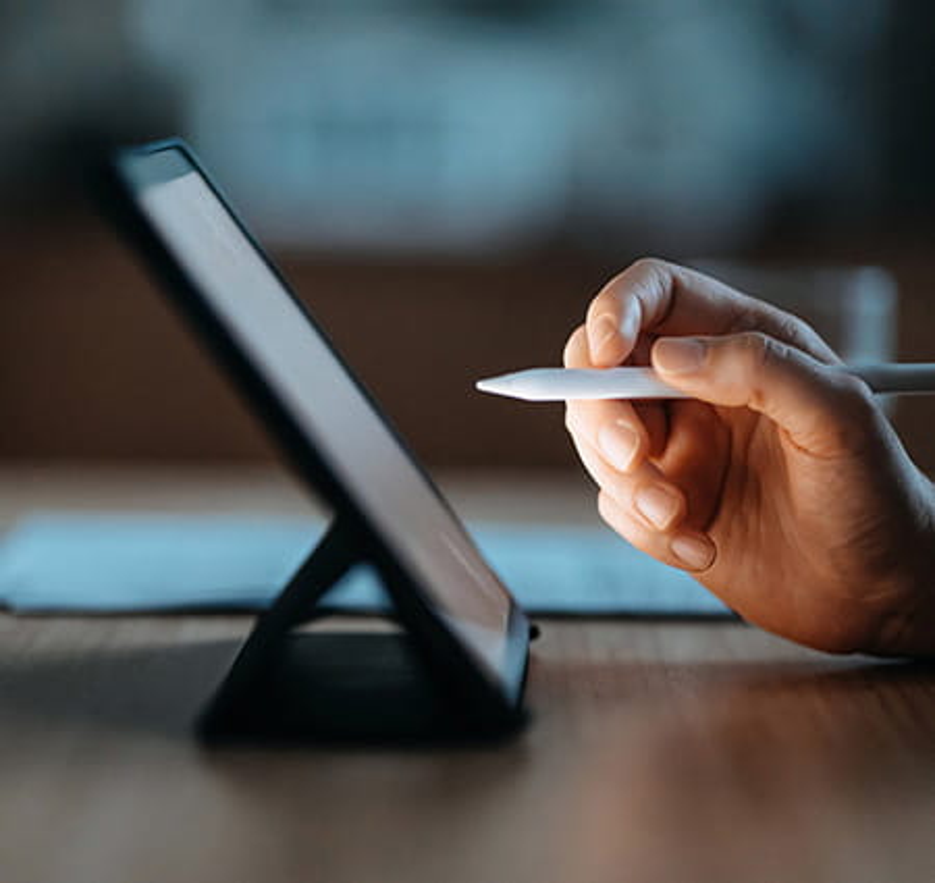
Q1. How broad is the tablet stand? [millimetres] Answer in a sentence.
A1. The physical width of the tablet stand comes out to 69 millimetres.

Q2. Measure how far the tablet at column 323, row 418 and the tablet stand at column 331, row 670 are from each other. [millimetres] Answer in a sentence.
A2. The actual distance between the tablet at column 323, row 418 and the tablet stand at column 331, row 670 is close to 76 millimetres.

